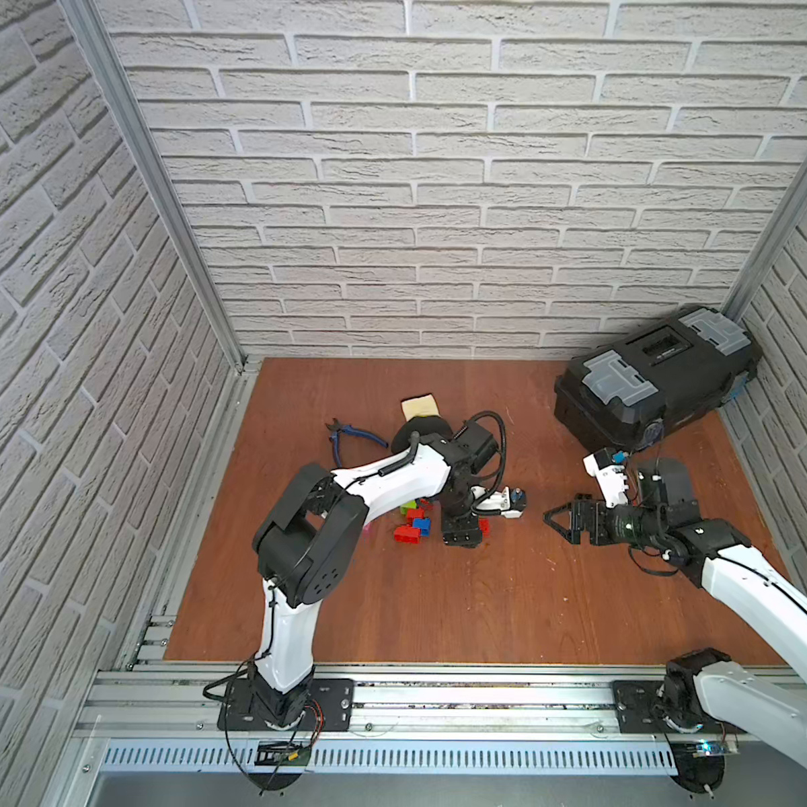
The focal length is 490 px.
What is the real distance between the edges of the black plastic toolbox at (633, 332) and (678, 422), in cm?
21.2
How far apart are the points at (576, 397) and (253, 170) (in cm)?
75.7
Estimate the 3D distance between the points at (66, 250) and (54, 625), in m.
0.533
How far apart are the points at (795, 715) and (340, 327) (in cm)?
106.4
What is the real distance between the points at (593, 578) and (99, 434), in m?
0.869
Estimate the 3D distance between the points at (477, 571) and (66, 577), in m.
0.640
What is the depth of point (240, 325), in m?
1.190
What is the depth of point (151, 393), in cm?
90.9
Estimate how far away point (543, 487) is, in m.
1.006
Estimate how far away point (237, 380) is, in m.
1.232
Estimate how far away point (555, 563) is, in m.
0.905
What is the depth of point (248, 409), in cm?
114.3
